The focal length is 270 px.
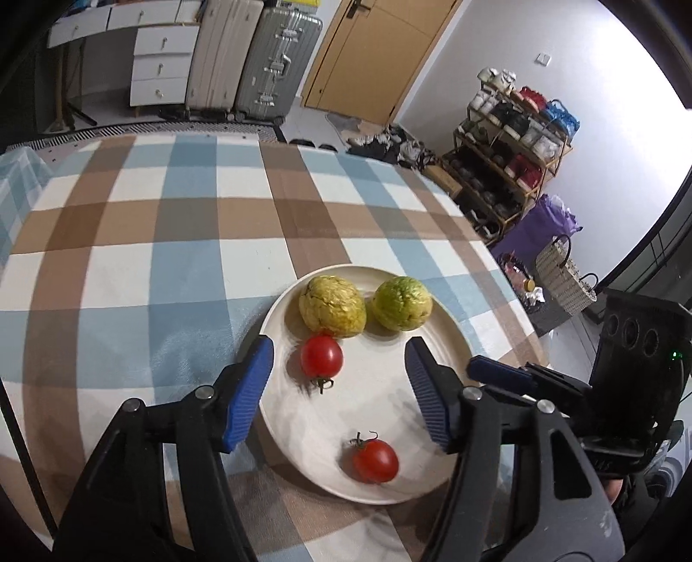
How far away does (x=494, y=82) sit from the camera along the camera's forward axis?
3.662 ft

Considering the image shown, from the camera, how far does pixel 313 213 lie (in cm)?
30.7

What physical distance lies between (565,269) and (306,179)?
103.9 cm

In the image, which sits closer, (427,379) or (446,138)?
(427,379)

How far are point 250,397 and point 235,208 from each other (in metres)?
0.22

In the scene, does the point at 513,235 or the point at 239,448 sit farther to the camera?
the point at 513,235

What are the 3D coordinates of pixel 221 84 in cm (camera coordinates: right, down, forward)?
(-65.7, -103.2, 110.2)

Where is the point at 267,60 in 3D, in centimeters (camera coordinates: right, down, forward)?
(-38.9, -114.3, 107.0)

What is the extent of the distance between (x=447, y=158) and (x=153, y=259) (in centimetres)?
184.2

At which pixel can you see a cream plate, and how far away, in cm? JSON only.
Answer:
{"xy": [450, 329], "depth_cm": 24.4}

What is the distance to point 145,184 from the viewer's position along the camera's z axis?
232mm

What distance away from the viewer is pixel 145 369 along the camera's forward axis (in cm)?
13.8

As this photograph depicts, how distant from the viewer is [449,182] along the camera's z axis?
1.47 metres

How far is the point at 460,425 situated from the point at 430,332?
0.19m

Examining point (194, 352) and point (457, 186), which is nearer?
point (194, 352)

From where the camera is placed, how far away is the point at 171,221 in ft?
0.72

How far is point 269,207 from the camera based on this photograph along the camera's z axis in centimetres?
28.5

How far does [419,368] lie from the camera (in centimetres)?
10.2
